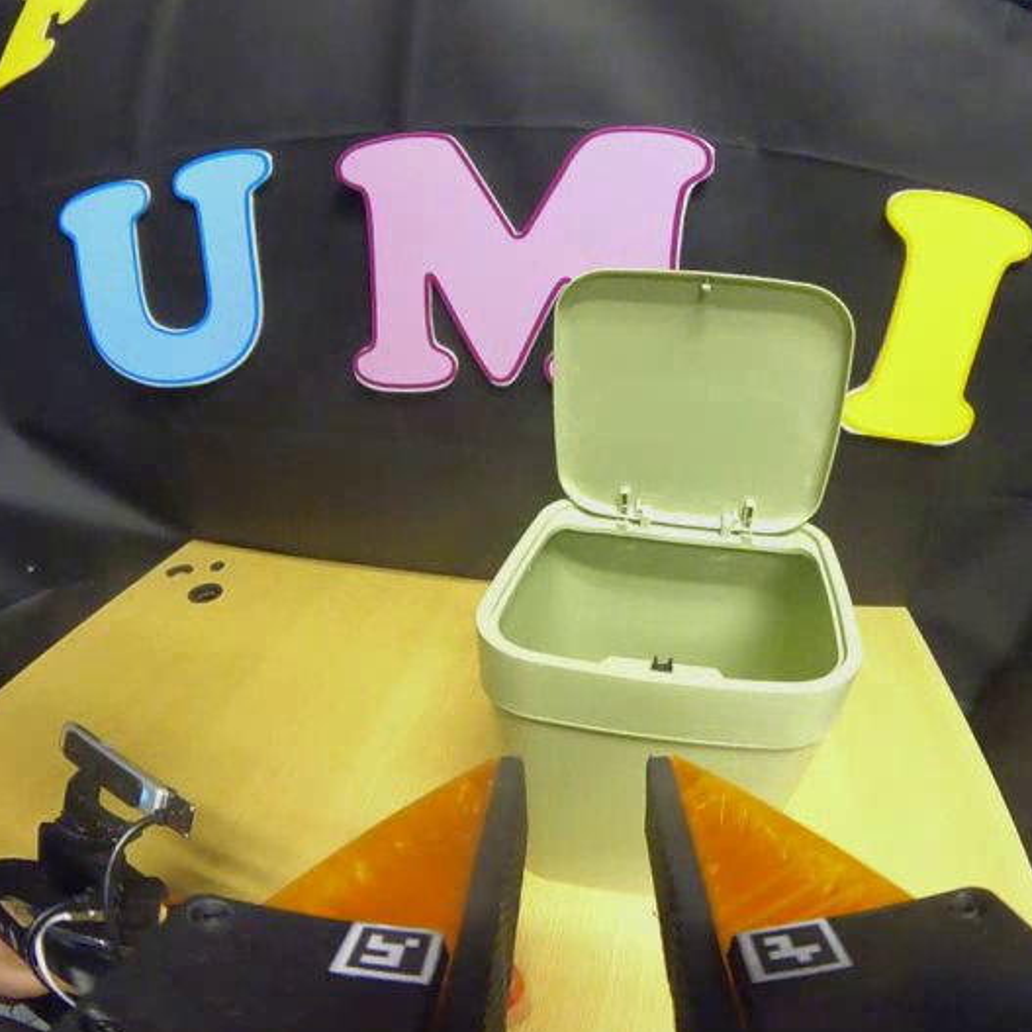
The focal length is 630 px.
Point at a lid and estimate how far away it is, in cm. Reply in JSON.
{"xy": [698, 355], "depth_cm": 37.7}
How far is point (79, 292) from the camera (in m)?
0.54
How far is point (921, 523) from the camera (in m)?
0.64
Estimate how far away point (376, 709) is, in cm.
56.8
